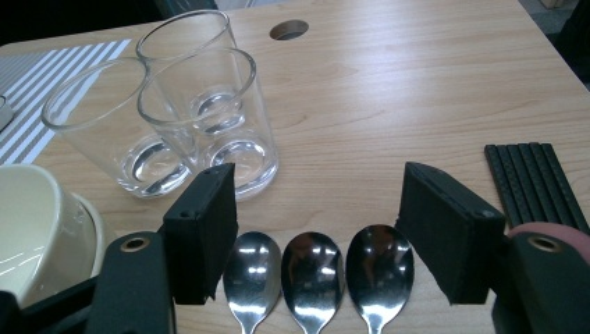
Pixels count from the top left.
Query: The surface at x=451, y=251 vs the surface at x=573, y=84, which is nearer the lens?
Result: surface at x=451, y=251
Query: Range to the surface at x=322, y=255? I need it in metres. Just the number.
Result: 0.163
Query: Kindly provide the distance between the surface at x=451, y=251 and the surface at x=322, y=255. I need it in metres. Just the number.
Result: 0.095
